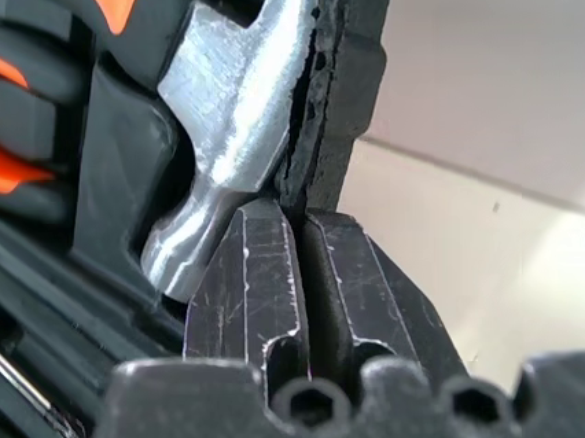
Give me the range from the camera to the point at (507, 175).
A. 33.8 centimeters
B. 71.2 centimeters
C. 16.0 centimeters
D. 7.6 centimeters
C
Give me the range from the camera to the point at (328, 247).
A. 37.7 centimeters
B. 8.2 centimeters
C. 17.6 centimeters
B
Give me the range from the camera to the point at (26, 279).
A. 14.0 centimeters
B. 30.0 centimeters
A
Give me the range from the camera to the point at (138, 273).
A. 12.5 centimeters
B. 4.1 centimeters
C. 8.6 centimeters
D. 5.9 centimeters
A
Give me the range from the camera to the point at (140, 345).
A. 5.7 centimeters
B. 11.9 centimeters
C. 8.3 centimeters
B
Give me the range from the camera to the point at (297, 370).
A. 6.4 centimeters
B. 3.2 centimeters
A
